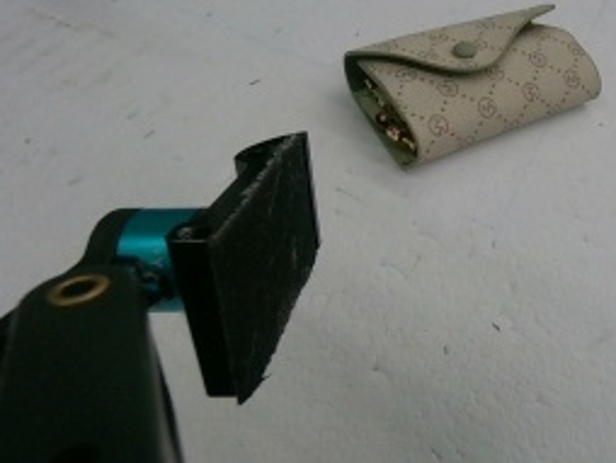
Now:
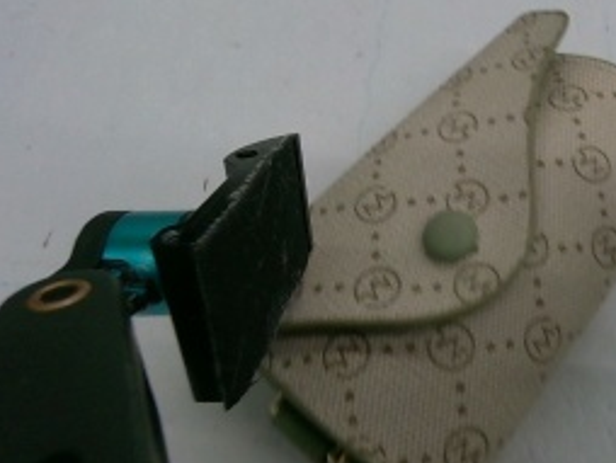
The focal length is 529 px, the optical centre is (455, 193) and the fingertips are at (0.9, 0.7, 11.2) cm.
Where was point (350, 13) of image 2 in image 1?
out of view
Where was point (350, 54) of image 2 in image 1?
[448, 10]
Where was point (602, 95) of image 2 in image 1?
[555, 40]
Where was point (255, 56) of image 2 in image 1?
out of view
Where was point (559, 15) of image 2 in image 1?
[549, 5]
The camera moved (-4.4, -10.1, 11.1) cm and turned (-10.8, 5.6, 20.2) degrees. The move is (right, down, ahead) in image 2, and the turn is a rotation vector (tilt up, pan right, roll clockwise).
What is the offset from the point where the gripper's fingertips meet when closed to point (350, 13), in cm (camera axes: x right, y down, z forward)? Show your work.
Same point in image 1: out of view, so can't triangulate
Estimated depth ~ 17.0 cm
Right of the camera = (x - centre x) * depth / focal length = (350 - 455) * 17.0 / 529 = -3.4 cm
Down from the camera = (y - centre y) * depth / focal length = (13 - 193) * 17.0 / 529 = -5.8 cm
Offset = (right, down, depth) - fingertips = (-3.4, -5.8, 17.0) - (0.9, 0.7, 11.2) = (-4.3, -6.5, 5.8) cm
Would closing now pinch that exact spot? no
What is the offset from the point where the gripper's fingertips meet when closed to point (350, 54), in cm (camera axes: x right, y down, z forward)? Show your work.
Same point in image 1: (448, 10)
Lens distortion: small
Without the rotation = (448, 10) rotated by (10.8, -5.6, -20.2) degrees = (306, -87)
Parallax in y = -87 - 54 = -141 px
Pixels from centre = -87 - 193 = -280 px
Depth = (focal length * move down - pixels from centre * move ahead) / parallax = (529 * (-10.1) - (-280) * 11.1) / (-141) = (-5342.9 - (-3108)) / (-141) = -2234.9 / (-141) = 15.9 cm
Right of the camera = (x - centre x) * depth / focal length = (350 - 455) * 15.9 / 529 = -3.2 cm
Down from the camera = (y - centre y) * depth / focal length = (54 - 193) * 15.9 / 529 = -4.2 cm
Offset = (right, down, depth) - fingertips = (-3.2, -4.2, 15.9) - (0.9, 0.7, 11.2) = (-4.1, -4.9, 4.7) cm
Would closing now pinch that exact spot? no
